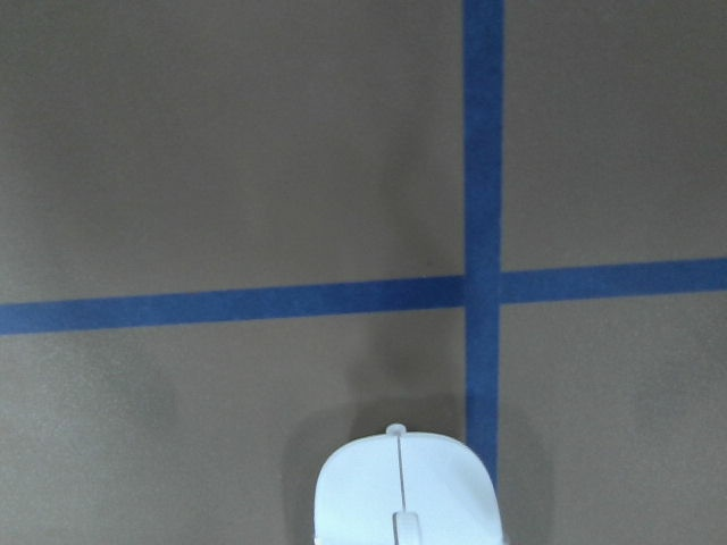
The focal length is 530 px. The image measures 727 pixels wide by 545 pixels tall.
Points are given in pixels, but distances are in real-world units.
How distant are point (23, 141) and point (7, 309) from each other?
2.11 inches

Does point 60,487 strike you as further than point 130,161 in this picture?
Yes

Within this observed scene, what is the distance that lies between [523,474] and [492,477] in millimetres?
11

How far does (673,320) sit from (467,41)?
0.342 ft

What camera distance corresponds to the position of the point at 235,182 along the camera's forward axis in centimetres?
14.8

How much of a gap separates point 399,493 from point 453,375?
39mm

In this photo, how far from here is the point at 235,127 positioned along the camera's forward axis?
14.3 centimetres

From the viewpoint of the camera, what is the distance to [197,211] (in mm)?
151

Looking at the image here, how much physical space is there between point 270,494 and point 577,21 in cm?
17.4

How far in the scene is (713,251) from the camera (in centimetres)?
15.4

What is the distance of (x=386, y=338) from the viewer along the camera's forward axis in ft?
0.53

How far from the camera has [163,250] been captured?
0.510 feet

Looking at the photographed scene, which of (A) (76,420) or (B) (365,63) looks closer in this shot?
(B) (365,63)

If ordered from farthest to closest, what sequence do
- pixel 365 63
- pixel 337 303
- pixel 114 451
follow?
pixel 114 451
pixel 337 303
pixel 365 63

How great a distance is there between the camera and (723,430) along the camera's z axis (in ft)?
0.57

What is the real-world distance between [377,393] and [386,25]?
10.7 centimetres

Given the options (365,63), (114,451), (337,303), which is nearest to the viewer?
(365,63)

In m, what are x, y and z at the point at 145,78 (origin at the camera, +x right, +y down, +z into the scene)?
(-0.058, -0.052, 0.140)

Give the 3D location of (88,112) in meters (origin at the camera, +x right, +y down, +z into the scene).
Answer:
(-0.075, -0.044, 0.143)

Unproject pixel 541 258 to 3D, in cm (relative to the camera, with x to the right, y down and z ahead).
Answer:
(5.2, -0.5, 15.5)

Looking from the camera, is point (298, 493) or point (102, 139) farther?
point (298, 493)

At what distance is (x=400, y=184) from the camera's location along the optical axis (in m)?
0.15

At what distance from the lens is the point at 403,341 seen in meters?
0.16
